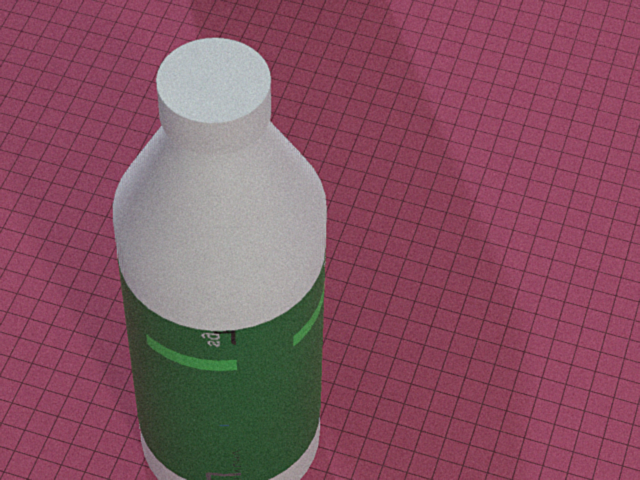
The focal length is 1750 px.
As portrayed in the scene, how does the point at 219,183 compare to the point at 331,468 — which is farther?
the point at 331,468

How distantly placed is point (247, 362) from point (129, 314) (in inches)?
1.54

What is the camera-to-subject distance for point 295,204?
488 millimetres

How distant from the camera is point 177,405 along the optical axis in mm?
539

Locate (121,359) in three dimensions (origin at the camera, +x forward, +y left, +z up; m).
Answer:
(0.621, 0.070, -0.042)

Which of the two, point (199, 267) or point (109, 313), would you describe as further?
point (109, 313)

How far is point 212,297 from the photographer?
487 mm

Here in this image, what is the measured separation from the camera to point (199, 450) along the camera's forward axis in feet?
1.826

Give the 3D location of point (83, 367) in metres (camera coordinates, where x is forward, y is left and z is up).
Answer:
(0.619, 0.084, -0.045)

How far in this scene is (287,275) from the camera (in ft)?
1.612

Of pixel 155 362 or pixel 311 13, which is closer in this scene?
pixel 155 362

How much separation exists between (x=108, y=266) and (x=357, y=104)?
123 mm

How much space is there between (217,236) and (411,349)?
165 mm

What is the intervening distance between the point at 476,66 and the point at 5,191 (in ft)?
0.639

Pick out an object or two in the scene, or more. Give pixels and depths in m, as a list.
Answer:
- bottle (222, 276): 0.484 m

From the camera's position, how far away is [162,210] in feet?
1.575

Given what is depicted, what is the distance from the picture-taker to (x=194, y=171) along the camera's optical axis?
0.470 meters

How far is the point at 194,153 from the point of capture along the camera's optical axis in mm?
467
